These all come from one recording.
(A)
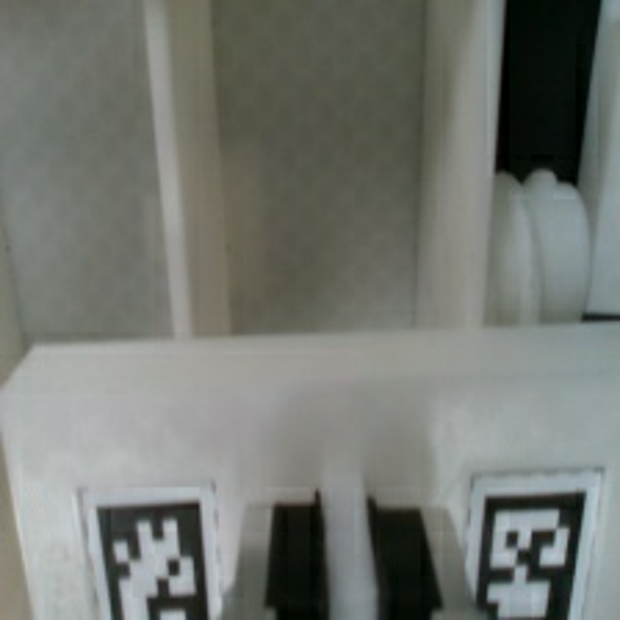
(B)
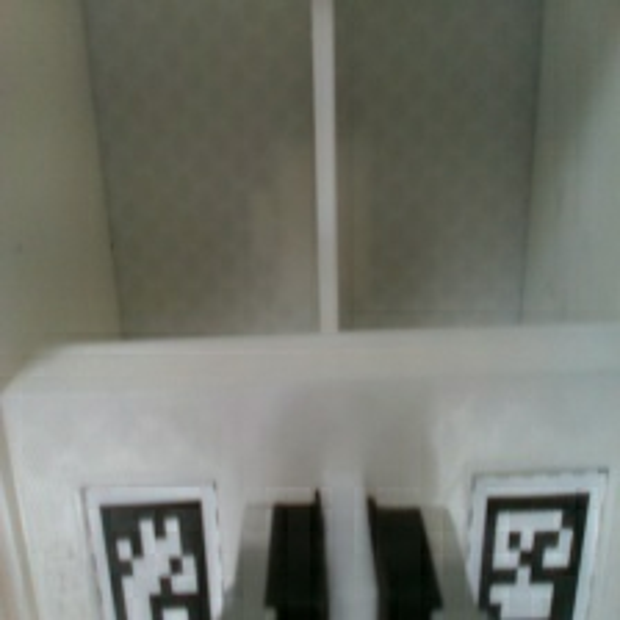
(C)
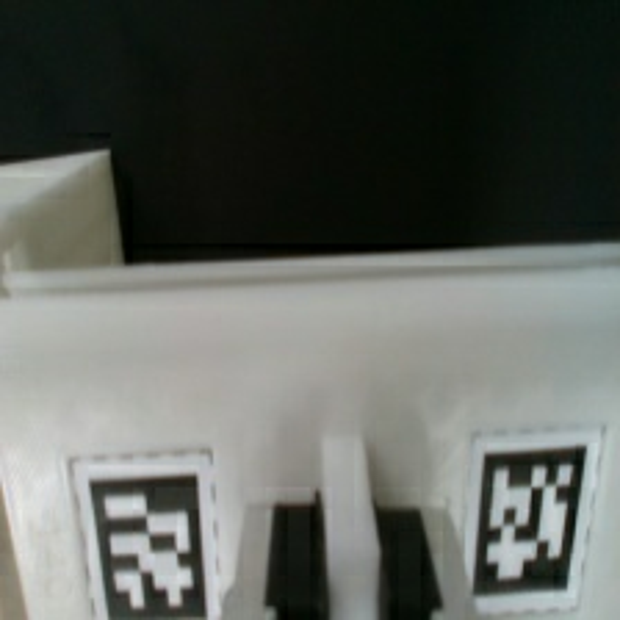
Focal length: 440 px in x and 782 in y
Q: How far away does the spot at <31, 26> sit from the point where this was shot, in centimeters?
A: 12.8
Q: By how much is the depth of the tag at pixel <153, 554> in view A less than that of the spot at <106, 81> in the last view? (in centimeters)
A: 5.7
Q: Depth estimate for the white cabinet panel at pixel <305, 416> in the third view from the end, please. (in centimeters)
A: 7.0
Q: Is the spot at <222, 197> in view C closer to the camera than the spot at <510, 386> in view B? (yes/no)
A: no
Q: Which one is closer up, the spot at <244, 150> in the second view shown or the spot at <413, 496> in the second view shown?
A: spot at <413, 496> in the second view shown
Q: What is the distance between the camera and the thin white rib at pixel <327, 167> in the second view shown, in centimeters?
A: 12.4
